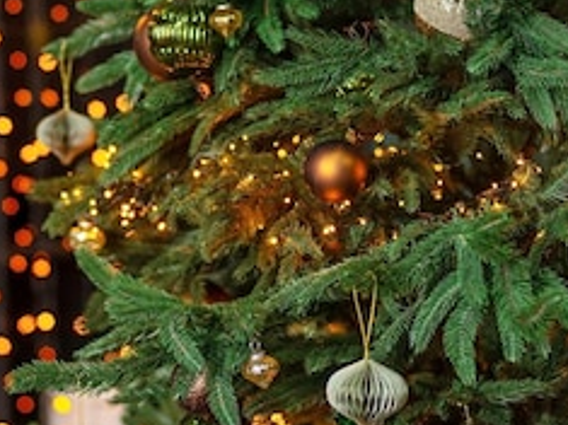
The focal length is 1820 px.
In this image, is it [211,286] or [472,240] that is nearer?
[472,240]

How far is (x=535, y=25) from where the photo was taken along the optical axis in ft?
5.63

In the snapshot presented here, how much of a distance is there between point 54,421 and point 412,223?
2.01 metres

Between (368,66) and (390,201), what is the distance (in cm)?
15

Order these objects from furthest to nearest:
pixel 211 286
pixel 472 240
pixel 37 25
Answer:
pixel 37 25 > pixel 211 286 > pixel 472 240

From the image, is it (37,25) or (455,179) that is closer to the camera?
(455,179)

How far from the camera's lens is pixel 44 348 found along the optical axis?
11.8 feet

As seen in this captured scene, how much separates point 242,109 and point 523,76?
0.33 metres

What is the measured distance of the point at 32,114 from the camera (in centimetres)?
362

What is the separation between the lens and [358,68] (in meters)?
1.80

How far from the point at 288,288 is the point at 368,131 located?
9.1 inches

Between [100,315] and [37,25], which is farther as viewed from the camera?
[37,25]

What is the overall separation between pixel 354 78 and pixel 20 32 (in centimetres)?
199

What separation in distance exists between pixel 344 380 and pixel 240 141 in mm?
303

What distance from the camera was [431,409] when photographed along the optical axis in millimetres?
1804

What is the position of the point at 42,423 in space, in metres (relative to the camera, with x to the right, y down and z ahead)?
(-0.49, 0.43, 3.69)

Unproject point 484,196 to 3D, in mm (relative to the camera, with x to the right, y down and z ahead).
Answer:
(197, -16, 1803)

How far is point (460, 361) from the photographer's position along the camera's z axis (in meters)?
1.63

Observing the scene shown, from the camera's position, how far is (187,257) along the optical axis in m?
1.98

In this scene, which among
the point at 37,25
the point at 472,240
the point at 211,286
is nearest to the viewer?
the point at 472,240

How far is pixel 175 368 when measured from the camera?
5.72 feet

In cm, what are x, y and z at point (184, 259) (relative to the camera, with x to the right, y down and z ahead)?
(-11, 5, 198)

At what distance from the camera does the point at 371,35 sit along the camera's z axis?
6.10ft
